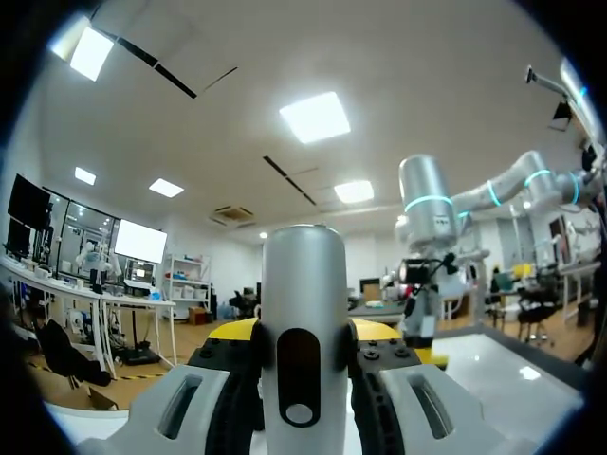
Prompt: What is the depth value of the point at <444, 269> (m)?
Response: Roughly 0.254 m from the viewpoint.

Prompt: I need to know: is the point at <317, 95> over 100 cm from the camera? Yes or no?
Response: Yes.

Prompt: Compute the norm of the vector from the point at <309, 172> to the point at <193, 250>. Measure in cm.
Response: It's about 355.6 cm.

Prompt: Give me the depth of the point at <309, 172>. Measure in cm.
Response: It's about 295.5 cm away.

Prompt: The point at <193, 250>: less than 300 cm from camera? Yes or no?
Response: No.

